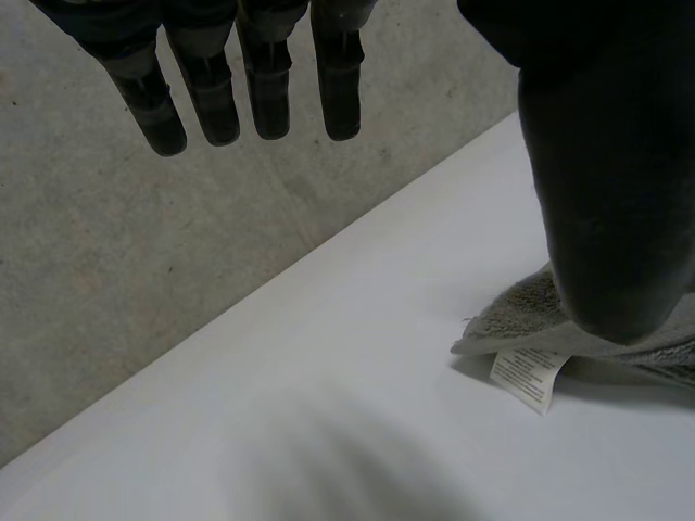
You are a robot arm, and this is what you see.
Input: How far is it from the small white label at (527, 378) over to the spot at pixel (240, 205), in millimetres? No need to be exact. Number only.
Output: 528
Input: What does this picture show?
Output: A dark robotic hand is held over a white surface where a grey towel with a white tag lies, with a grey floor beyond the edge.
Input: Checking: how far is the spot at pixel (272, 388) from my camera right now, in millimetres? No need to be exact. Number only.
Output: 391
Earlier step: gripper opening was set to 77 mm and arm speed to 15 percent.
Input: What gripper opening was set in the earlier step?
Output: 77 mm
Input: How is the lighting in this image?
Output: Rather dim, with soft shadows
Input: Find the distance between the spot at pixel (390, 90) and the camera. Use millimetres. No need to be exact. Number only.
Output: 780
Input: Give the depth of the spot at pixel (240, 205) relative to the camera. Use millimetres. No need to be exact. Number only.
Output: 666
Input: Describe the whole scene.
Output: Dark gripper fingers reach in from the top, with a larger dark digit on the right. Below them is a plain white surface with part of a grey towel and its printed tag at the right. A speckled grey floor fills the upper left, and a blurry shadow falls across the bottom of the white surface.
